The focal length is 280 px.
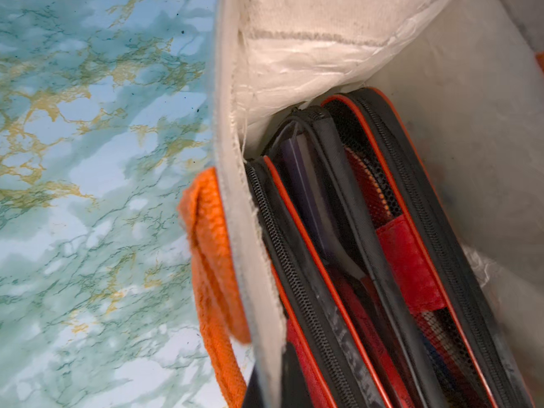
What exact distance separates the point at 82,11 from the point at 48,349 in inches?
12.95

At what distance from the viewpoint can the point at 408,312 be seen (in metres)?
0.156

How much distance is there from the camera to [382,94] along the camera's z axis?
163mm

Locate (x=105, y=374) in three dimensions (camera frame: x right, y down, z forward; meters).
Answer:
(-0.157, 0.150, 0.260)

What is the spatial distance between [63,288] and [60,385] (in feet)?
0.262

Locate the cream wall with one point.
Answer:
(247, 224)

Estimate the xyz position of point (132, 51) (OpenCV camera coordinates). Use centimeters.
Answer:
(-15.8, -16.2, 31.0)

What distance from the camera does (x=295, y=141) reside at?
163mm

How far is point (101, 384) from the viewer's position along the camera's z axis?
0.846ft

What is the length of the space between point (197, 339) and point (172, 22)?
339 mm

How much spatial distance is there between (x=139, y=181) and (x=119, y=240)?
0.060 m

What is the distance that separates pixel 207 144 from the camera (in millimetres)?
317

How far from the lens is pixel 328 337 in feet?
0.478

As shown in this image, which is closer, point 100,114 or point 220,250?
point 220,250

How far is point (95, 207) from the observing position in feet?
0.911

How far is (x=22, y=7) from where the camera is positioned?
0.288 meters

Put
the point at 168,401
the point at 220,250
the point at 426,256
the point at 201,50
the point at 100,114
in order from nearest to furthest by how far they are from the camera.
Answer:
the point at 220,250, the point at 426,256, the point at 168,401, the point at 100,114, the point at 201,50
